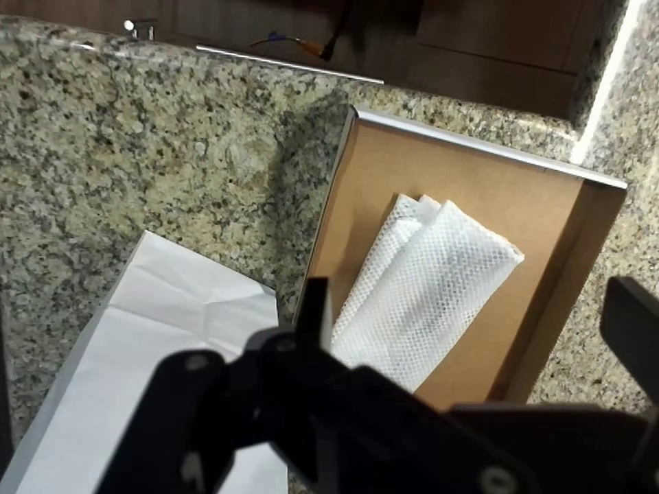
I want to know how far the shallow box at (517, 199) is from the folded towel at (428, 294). Close to 15.0 cm.
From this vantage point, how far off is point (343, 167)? Around 50.3 cm.
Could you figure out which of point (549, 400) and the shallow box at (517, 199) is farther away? It's point (549, 400).
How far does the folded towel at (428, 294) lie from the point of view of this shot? The folded towel at (428, 294) sits about 56.4 cm away.
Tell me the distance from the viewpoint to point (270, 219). I'd say 52.8 cm.
